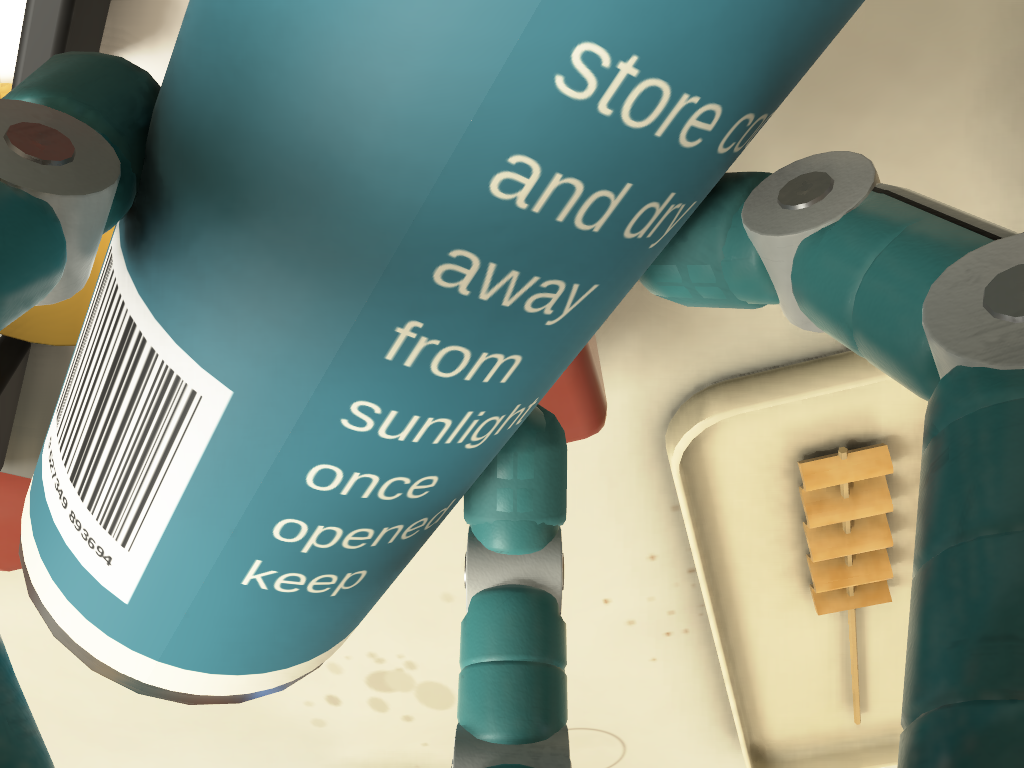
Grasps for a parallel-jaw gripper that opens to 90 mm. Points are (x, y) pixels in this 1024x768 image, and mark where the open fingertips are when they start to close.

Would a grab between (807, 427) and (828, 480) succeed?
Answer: No

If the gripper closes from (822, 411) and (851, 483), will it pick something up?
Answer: No

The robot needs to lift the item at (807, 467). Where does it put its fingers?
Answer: [[773, 465], [903, 439]]

